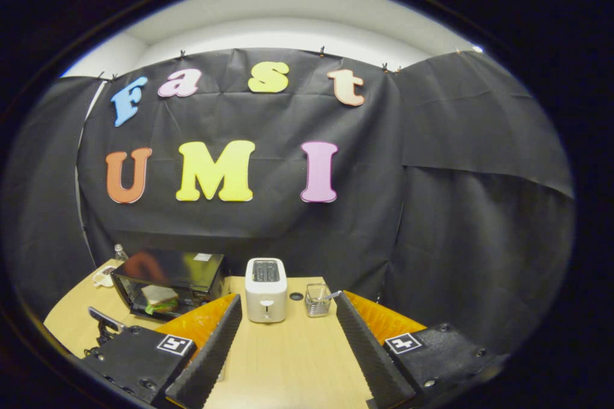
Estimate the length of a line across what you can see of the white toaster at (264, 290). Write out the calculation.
Actual size: about 11.6 cm
Opposite edges: (245, 290), (287, 290)
Size in pixels = 287 - 245 = 42 px
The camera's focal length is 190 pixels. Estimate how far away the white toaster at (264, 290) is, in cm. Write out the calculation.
Depth = focal length * actual size / size in pixels = 190 * 11.6 / 42 = 52.5 cm
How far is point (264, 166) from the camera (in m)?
0.808
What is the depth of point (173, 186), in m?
0.777
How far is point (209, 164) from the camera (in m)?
0.783
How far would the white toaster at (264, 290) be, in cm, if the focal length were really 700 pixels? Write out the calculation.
Depth = focal length * actual size / size in pixels = 700 * 11.6 / 42 = 193.3 cm
